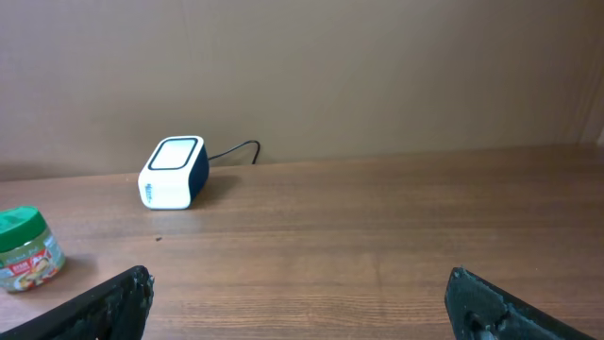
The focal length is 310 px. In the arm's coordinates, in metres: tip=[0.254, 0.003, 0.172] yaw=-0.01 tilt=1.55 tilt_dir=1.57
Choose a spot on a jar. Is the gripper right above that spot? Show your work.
Jar: at (27, 249)
Going straight down, the gripper lands: below the image
Offset right in the image ≈ -0.329 m
Offset up in the image ≈ 0.202 m
Image right, in the arm's axes = (cos(yaw), sin(yaw)) = (cos(-0.01), sin(-0.01)) = (1.000, -0.010)
Image up, in the arm's axes = (-sin(yaw), cos(yaw)) = (0.010, 1.000)
Move = offset right × image right + offset up × image up = -0.329 × (1.000, -0.010) + 0.202 × (0.010, 1.000) = (-0.327, 0.205) m
Goal = tip + move = (0.254, 0.003) + (-0.327, 0.205) = (-0.073, 0.208) m
Distance to move = √((-0.327)² + 0.205²) = 0.386 m
Lined up (within 0.02 m)? 0.386 ≥ 0.02, so no
